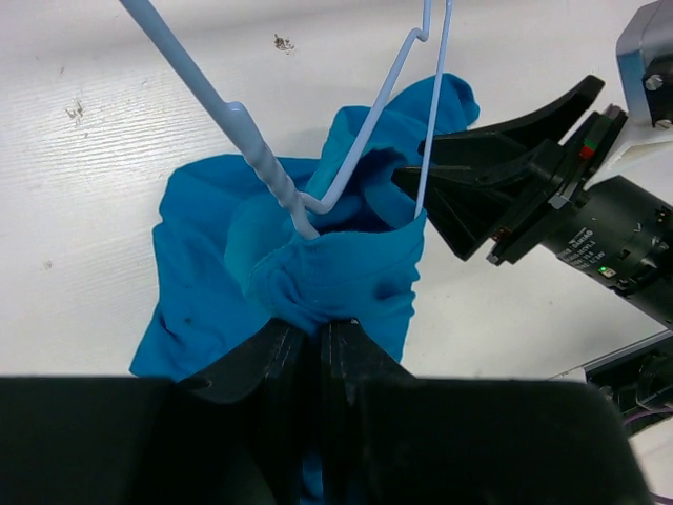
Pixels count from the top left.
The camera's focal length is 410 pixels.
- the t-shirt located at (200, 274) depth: 0.378 m
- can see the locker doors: no
